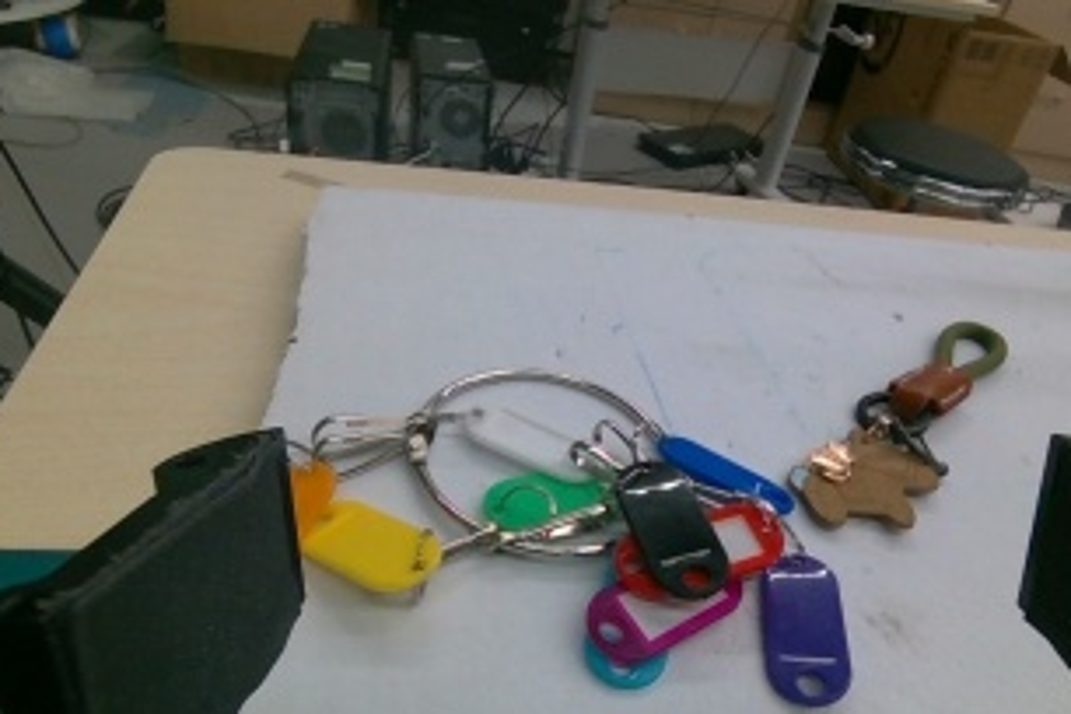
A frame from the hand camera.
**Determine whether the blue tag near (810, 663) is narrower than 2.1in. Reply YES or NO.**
YES

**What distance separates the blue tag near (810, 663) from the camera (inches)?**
7.8in

